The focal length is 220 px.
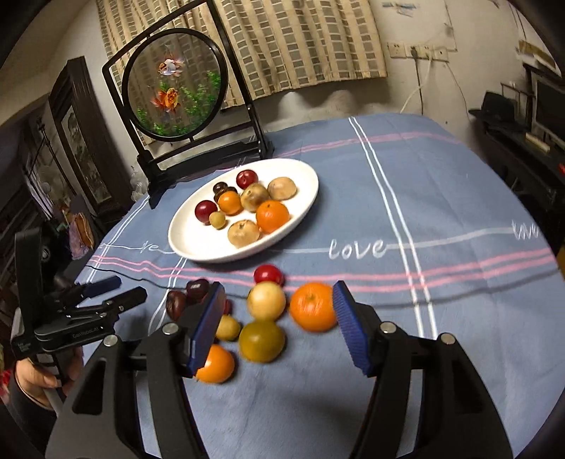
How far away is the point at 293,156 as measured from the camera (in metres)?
0.445

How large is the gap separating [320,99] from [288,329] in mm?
1043

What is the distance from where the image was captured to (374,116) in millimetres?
487

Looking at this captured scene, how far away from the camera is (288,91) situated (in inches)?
35.64

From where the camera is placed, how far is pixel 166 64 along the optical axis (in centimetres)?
33.6

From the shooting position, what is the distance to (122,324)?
239mm

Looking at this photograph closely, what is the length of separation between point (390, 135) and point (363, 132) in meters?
0.064

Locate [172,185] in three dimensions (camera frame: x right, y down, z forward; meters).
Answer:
(-0.324, -0.137, 0.589)

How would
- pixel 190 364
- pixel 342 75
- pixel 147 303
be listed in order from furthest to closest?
1. pixel 342 75
2. pixel 147 303
3. pixel 190 364

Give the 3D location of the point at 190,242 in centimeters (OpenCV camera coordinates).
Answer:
(-14.3, 1.9, 32.8)

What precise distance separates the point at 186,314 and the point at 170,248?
0.306 metres

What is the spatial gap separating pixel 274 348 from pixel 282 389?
39 mm

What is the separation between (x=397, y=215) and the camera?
0.785 ft

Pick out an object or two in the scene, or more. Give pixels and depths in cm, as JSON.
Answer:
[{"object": "black stand", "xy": [173, 85], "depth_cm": 37.7}, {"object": "smaller orange", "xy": [215, 364], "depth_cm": 15.3}]

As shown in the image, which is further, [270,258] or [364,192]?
[364,192]

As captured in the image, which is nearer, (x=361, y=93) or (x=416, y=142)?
(x=416, y=142)

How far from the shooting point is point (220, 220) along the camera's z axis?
12.93 inches

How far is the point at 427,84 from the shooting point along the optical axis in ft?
2.258
